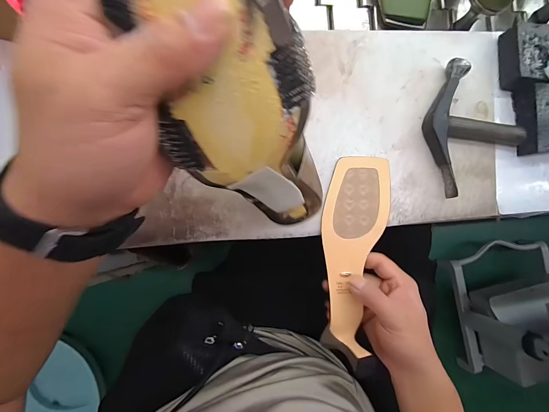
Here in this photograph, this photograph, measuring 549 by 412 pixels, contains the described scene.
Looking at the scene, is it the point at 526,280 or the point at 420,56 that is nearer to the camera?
the point at 420,56

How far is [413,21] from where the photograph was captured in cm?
42.4

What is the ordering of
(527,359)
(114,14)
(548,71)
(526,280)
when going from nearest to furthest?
1. (114,14)
2. (548,71)
3. (527,359)
4. (526,280)

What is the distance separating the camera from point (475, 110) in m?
0.38

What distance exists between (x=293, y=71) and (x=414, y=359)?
12.30 inches

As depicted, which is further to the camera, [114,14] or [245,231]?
[245,231]

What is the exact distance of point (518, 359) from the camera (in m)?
0.82

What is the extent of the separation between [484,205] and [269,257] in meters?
0.32

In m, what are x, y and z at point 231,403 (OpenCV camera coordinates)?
(-0.039, 0.185, 0.296)

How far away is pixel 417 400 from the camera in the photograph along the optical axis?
0.33 metres

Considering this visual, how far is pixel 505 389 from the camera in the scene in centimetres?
131.3

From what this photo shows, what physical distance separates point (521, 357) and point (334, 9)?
1030mm

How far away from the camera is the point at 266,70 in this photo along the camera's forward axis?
15.0 centimetres

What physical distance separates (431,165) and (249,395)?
1.095 feet

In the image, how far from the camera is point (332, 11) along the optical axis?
1.456 feet

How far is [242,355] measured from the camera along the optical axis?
404mm

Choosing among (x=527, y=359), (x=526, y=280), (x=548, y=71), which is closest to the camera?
(x=548, y=71)

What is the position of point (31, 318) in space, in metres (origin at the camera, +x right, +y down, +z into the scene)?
(-0.150, 0.070, 0.212)

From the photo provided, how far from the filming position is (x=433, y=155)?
0.37 m

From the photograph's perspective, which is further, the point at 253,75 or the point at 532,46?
the point at 532,46

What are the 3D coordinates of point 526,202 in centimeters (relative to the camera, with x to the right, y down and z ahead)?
(34.0, -0.5, 38.0)

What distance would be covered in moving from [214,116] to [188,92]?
16mm

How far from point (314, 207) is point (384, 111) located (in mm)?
173
